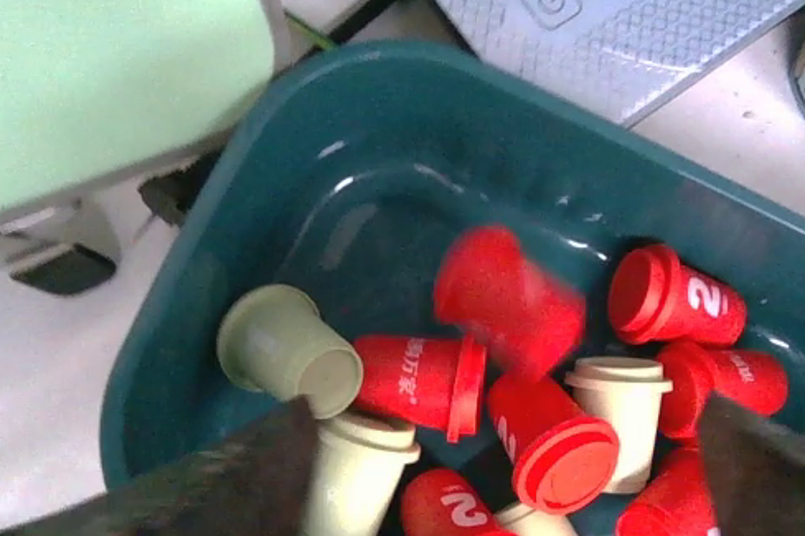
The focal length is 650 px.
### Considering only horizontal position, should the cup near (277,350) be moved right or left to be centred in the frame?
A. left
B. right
B

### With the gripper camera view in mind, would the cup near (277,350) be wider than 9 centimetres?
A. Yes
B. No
B

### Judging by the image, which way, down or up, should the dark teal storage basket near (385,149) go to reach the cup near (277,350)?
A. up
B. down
B

